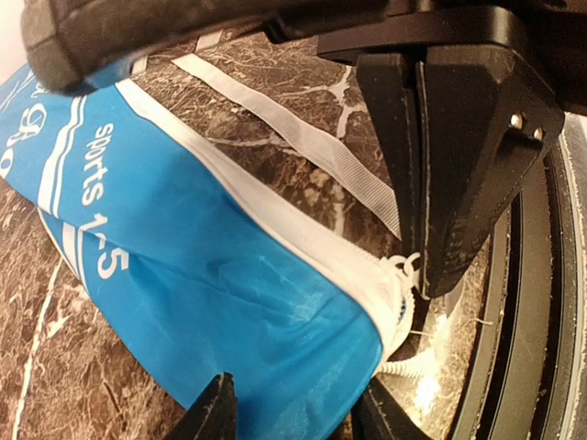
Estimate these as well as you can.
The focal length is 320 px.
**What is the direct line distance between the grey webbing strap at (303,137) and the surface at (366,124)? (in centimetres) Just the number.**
4.2

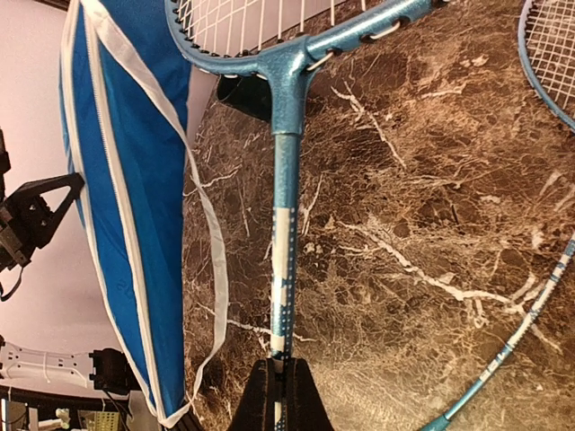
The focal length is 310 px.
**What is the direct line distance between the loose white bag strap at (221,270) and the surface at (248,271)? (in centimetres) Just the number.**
7.3

